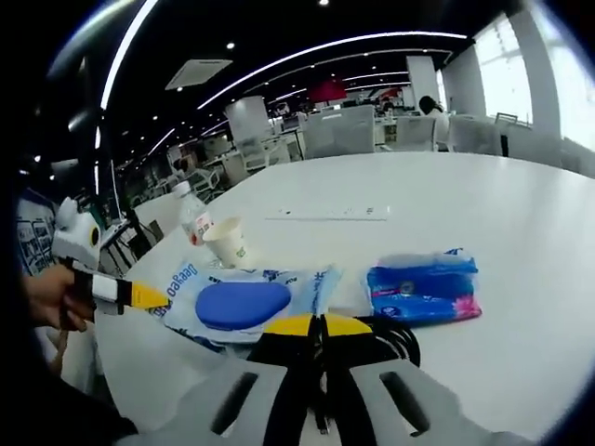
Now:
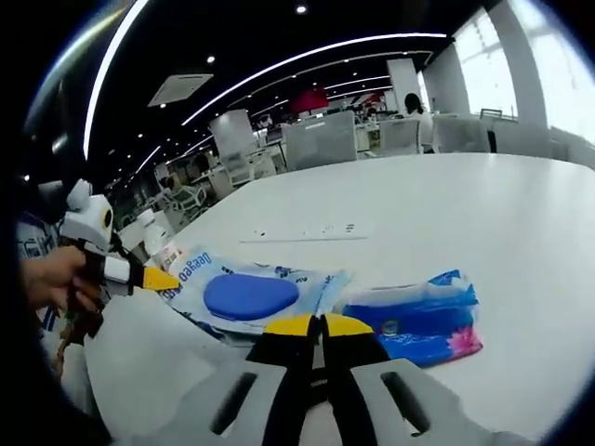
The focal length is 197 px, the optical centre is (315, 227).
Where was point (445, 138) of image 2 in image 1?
[460, 139]
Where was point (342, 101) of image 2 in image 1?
[359, 94]
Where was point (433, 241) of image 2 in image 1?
[442, 227]
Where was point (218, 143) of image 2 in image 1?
[233, 128]
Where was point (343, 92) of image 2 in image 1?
[361, 84]
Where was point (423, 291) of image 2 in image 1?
[434, 258]
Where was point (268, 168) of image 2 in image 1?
[283, 155]
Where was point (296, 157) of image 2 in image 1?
[312, 146]
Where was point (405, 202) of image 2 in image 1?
[419, 193]
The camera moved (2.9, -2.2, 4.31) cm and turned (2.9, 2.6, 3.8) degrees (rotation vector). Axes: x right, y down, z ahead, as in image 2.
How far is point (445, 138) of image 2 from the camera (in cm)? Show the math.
In image 1: (460, 139)
Lens distortion: too large to triangulate
Estimated depth ~ 130.5 cm
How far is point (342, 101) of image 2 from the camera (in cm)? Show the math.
In image 1: (359, 94)
Lens distortion: too large to triangulate
Estimated depth ~ 494.5 cm
